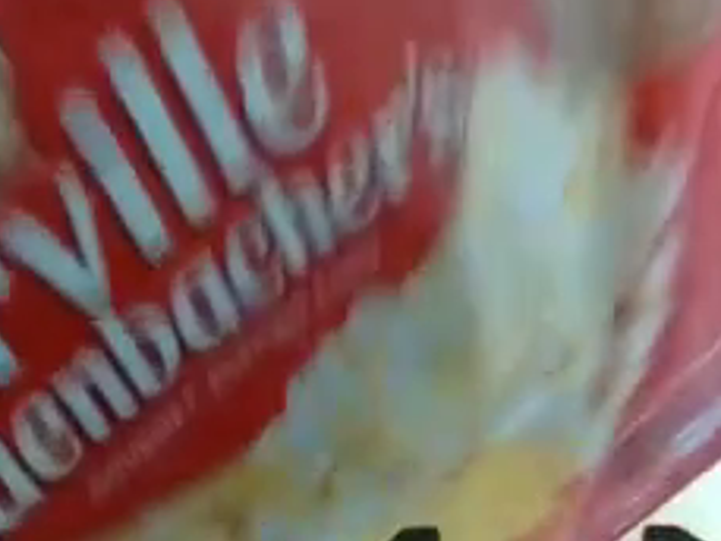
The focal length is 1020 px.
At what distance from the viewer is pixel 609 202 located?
0.446ft

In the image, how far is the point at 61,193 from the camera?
0.349 feet

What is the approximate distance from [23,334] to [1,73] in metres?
0.026

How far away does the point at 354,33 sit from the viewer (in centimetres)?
11.5

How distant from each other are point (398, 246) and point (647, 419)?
0.054m

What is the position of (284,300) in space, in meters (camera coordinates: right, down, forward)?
(-0.008, 0.004, 0.121)

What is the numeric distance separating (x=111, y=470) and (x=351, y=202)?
4.1cm

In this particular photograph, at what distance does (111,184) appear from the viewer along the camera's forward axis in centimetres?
10.8

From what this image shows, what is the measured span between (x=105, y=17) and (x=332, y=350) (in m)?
0.045

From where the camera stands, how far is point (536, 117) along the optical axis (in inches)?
5.02

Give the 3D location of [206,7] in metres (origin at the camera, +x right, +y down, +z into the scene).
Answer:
(-0.015, -0.026, 0.107)

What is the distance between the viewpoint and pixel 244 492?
0.126 metres

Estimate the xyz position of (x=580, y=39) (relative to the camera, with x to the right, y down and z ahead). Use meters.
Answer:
(0.028, -0.028, 0.127)

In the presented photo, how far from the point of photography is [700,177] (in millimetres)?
141

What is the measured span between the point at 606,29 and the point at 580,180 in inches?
0.75

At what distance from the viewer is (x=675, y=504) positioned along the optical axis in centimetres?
16.3

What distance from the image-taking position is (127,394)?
0.380 ft

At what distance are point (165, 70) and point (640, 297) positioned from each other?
0.241ft
